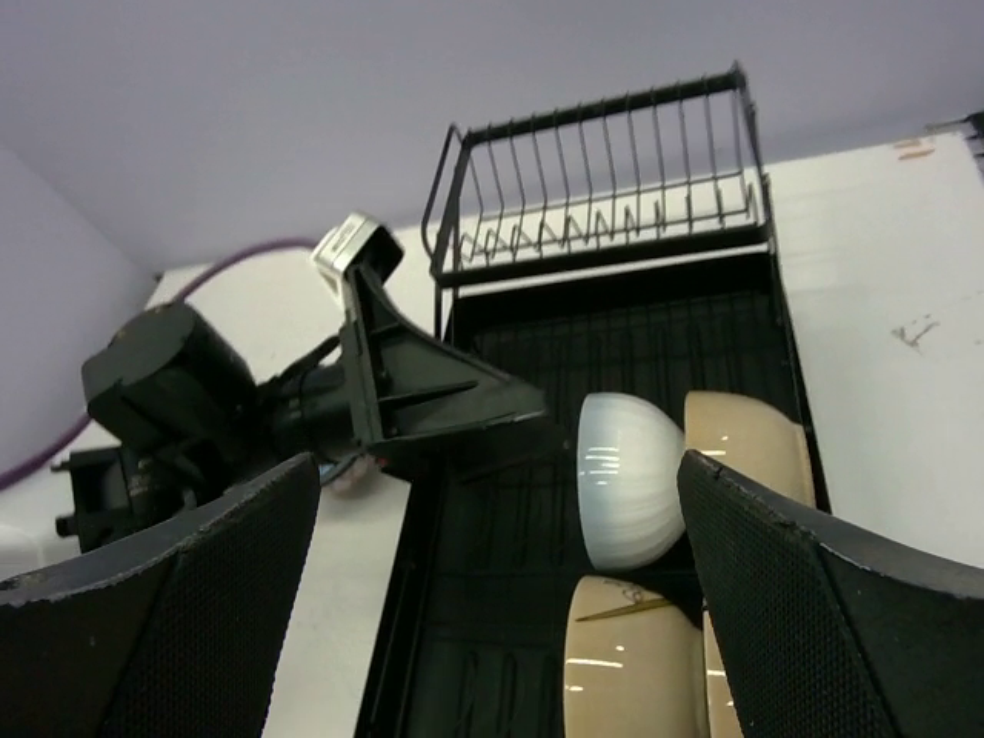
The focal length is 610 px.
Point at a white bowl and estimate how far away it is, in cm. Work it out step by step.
Pixel: (631, 446)
Edges: (630, 395), (630, 568)
Size in the image = 568 - 395 = 173 px
Actual size ≈ 10.4 cm
Distance = focal length * actual size / size in the image = 610 * 10.4 / 173 = 36.7 cm
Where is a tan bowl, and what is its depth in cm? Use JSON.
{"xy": [634, 668], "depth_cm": 29.0}
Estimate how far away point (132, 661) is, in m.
0.07
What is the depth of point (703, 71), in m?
0.62
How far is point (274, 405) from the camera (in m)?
0.34
